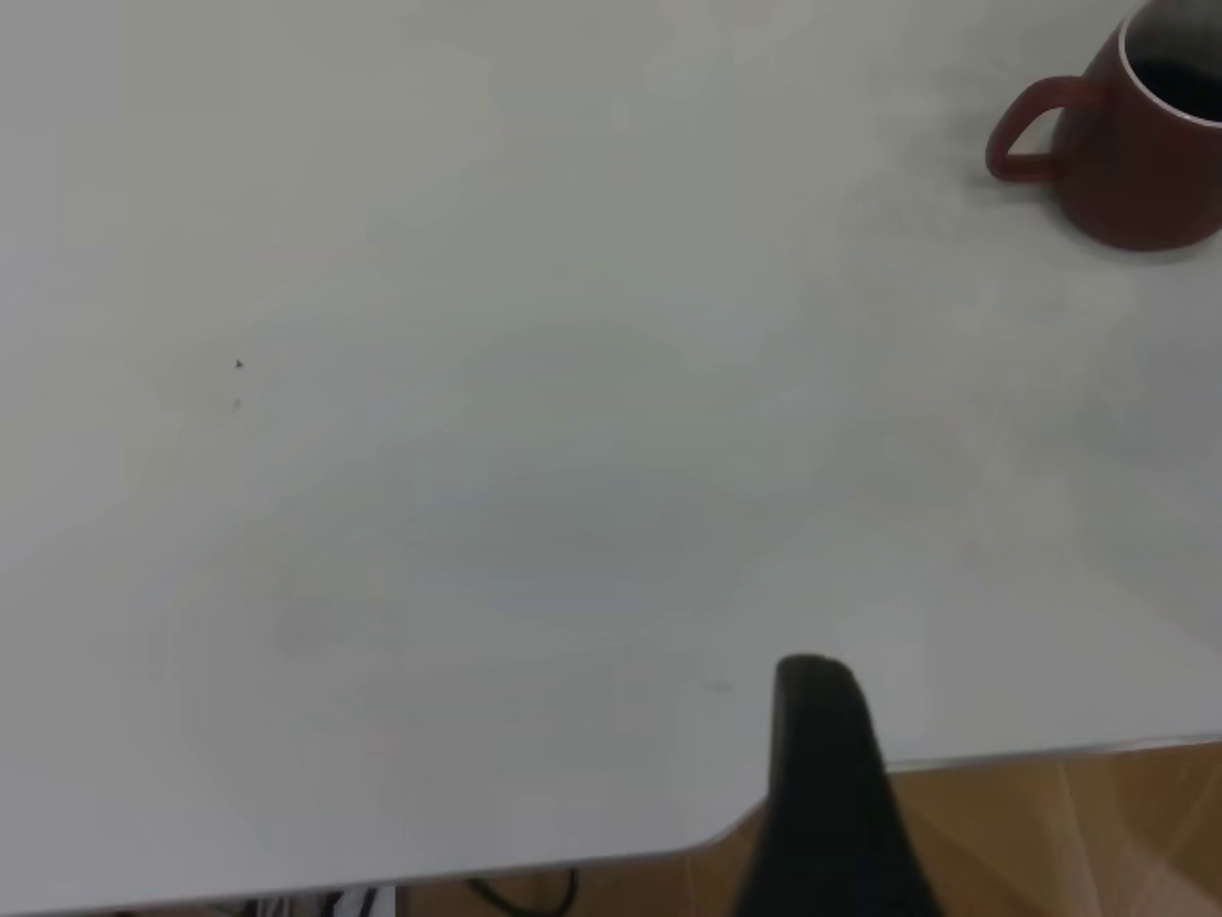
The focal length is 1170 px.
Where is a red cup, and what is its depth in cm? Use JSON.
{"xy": [1138, 132], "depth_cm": 48.8}
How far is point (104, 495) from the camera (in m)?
0.50
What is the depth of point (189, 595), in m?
0.48
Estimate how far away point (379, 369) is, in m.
0.53
